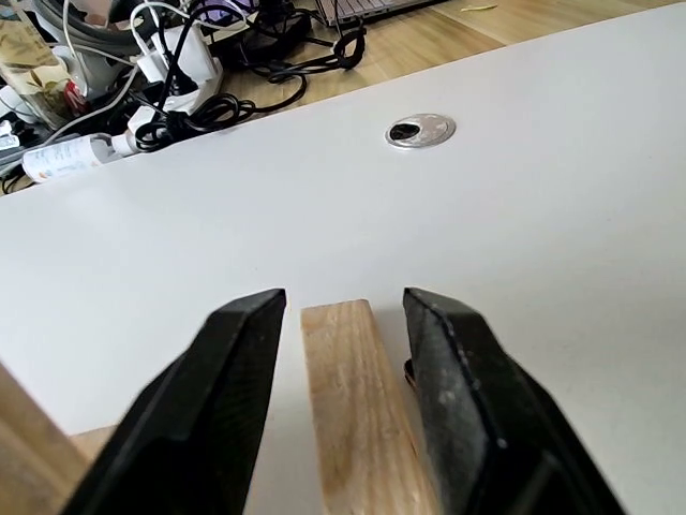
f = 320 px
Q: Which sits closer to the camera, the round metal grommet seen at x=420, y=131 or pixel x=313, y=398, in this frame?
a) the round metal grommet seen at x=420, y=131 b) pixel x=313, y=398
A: b
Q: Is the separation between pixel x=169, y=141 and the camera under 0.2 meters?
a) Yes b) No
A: b
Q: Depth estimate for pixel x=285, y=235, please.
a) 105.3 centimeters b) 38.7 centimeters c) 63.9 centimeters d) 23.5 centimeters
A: d
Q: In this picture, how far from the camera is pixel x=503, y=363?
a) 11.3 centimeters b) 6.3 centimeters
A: b
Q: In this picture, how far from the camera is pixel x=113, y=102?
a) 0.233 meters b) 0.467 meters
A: b
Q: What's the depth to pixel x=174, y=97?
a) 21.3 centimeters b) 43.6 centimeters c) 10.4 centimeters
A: b
